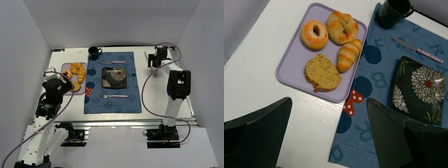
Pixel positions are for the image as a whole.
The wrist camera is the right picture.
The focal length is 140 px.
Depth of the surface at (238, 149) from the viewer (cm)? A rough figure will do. 7
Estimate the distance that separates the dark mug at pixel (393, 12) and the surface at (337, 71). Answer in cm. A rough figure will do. 28
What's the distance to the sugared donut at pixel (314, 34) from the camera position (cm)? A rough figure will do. 44
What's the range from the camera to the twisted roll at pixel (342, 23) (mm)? 436
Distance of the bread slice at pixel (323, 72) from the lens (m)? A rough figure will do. 0.40
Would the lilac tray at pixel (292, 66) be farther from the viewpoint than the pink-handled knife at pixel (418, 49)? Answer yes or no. no
